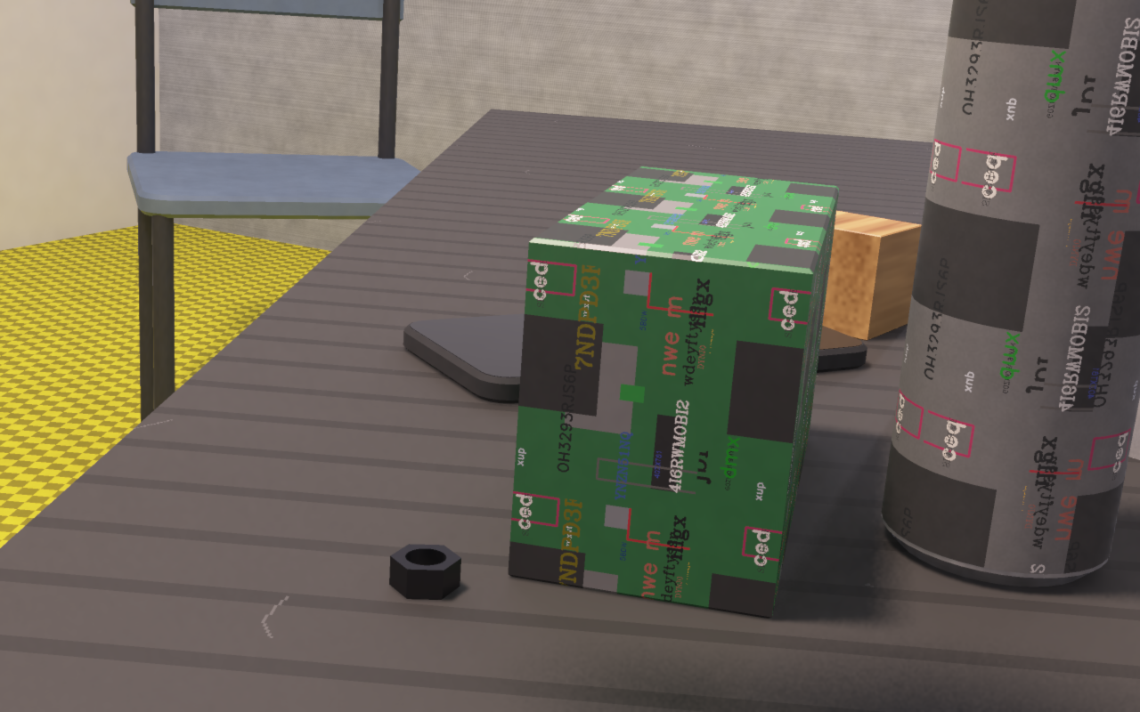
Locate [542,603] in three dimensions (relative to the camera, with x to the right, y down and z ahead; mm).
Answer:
(-6, 51, 287)

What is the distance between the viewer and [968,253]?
0.30 m

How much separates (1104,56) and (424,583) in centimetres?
17.4

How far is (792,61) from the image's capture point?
3.12m

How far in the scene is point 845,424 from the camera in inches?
16.58

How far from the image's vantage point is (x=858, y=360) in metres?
0.48

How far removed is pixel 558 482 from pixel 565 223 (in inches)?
2.18

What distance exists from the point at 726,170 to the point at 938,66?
2.18 metres

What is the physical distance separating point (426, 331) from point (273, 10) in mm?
1833

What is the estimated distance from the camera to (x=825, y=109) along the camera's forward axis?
3.10 m

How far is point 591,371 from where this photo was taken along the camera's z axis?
0.28m

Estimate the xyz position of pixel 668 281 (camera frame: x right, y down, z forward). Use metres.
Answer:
(0.019, -0.015, 0.274)

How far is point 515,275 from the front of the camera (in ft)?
1.94

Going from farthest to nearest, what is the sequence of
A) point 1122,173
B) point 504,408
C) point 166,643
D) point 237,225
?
point 237,225 > point 504,408 > point 1122,173 > point 166,643

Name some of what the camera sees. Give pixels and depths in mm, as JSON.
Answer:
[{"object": "box", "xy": [671, 387], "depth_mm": 279}]

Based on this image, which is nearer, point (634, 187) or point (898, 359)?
point (634, 187)

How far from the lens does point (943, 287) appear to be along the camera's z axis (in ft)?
1.00

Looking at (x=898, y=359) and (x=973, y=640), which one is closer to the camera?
(x=973, y=640)
